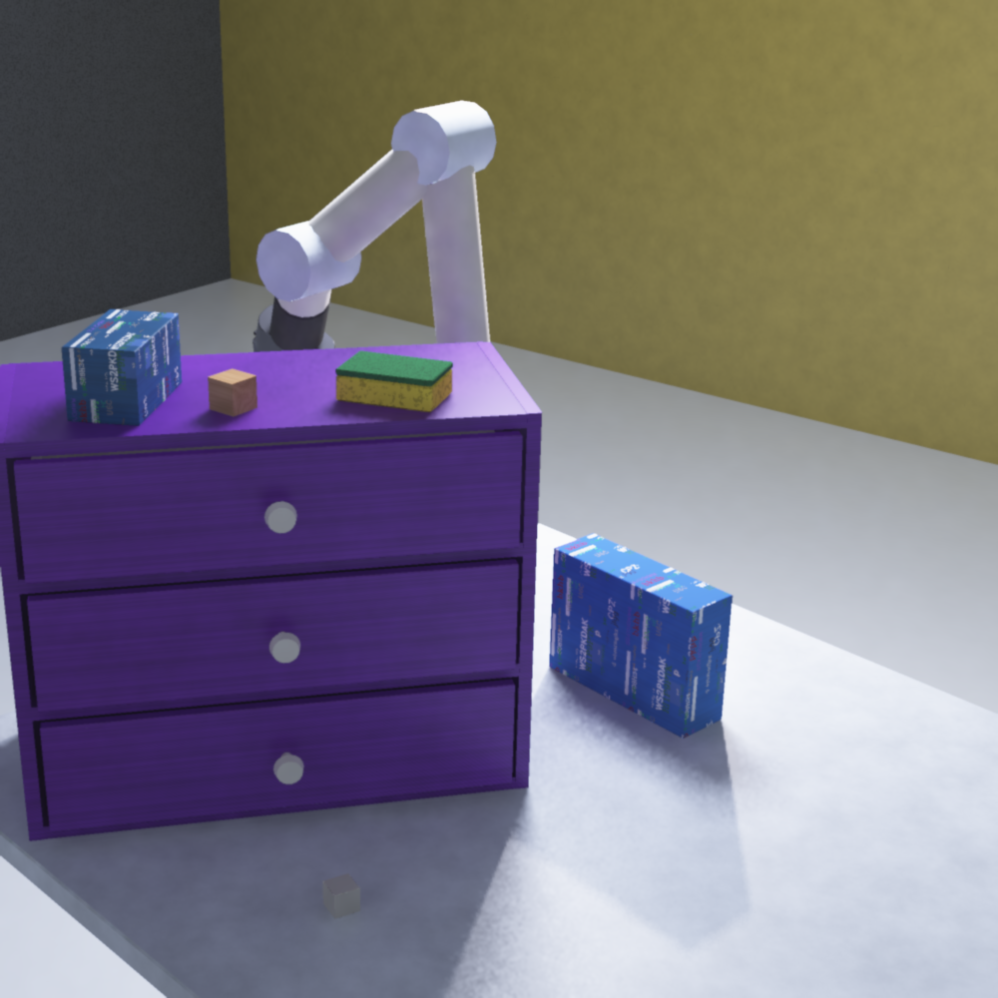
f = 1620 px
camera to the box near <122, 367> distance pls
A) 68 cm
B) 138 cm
B
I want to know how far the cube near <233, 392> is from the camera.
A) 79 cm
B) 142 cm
B
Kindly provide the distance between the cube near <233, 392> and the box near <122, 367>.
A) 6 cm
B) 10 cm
B
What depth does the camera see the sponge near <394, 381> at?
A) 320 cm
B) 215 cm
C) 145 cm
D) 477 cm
C
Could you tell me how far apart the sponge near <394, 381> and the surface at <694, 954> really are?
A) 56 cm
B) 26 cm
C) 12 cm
A
